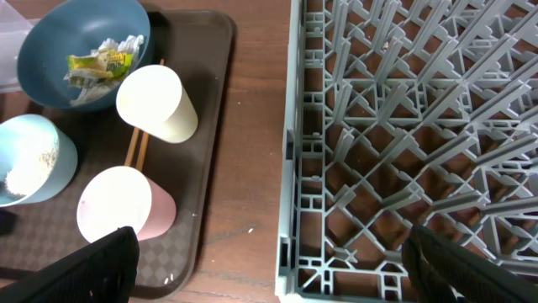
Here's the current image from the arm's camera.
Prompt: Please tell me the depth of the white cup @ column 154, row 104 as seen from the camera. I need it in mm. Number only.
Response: 296

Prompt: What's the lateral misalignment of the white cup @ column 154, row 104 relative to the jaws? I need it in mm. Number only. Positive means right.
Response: -124

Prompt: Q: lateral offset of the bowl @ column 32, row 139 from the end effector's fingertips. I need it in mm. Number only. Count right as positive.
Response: -323

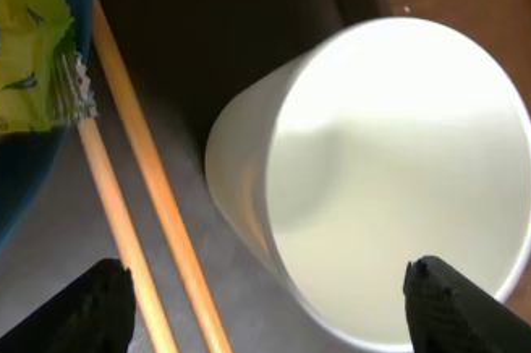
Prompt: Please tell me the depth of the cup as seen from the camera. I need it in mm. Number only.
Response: 171

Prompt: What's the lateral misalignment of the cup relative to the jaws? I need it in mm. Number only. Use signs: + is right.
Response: 36

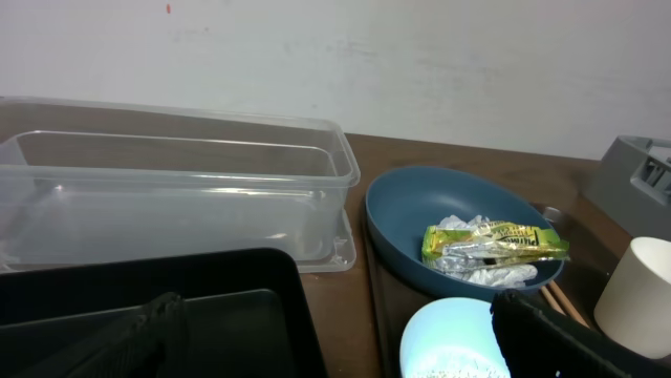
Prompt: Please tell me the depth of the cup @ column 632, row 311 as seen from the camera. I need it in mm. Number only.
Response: 277

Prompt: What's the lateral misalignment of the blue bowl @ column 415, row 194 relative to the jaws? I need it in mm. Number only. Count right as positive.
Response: 97

